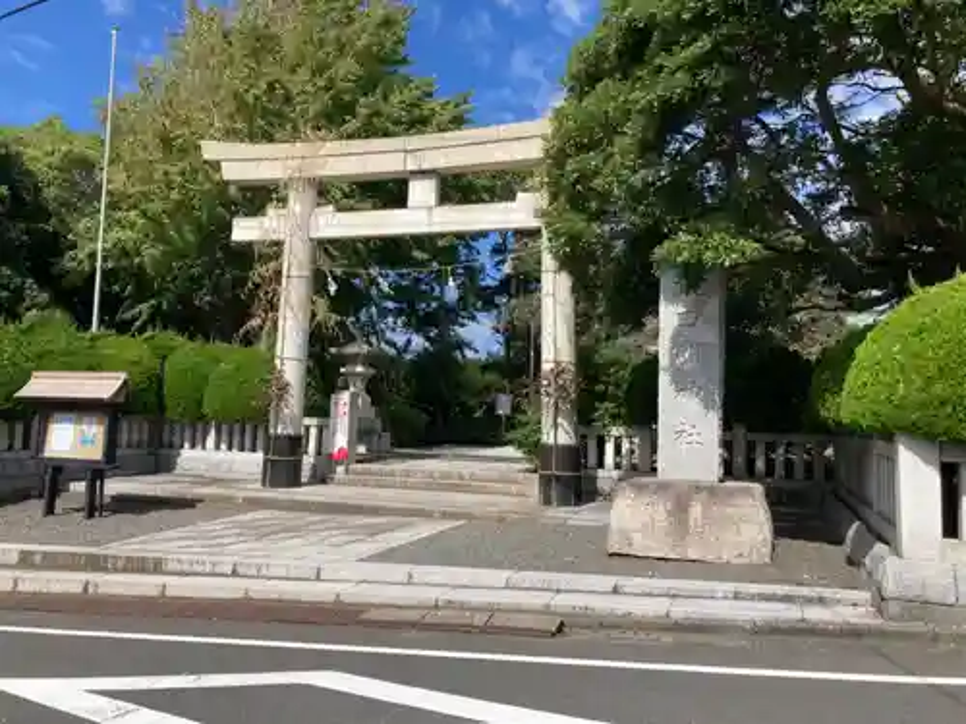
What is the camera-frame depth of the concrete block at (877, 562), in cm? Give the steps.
Edges: (885, 543), (868, 576)
True size parallel to the image plane ~ 32.5 cm
Size in the image = sqrt((885 - 868)**2 + (576 - 543)**2) = 37 px
Focal length ~ 900 px
Depth = focal length * true size / size in the image = 900 * 32.5 / 37 = 790.5 cm
